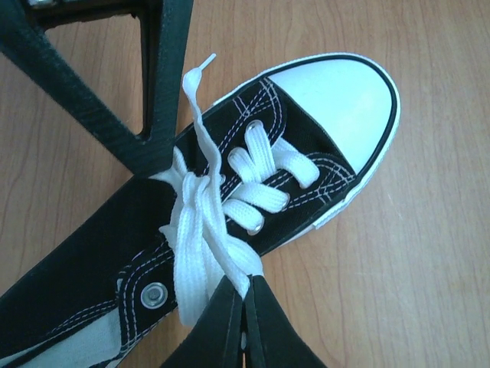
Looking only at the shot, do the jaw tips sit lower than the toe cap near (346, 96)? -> Yes.
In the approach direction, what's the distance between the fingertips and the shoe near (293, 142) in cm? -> Approx. 6.8 cm.
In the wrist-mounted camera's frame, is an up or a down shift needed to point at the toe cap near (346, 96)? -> Up.
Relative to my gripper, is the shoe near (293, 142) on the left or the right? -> Right.
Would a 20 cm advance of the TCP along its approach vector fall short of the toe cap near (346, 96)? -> No.
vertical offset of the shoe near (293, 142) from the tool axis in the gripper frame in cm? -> Up: 2.9 cm.
